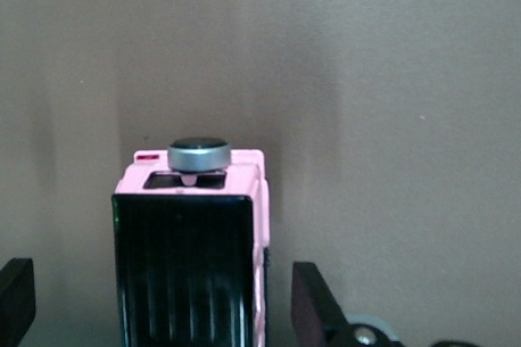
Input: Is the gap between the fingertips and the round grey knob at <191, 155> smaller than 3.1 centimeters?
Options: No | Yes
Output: No
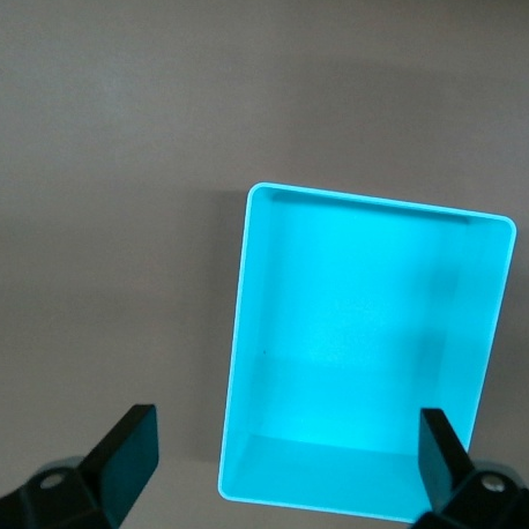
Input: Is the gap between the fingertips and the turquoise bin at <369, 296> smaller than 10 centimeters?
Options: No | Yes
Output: No
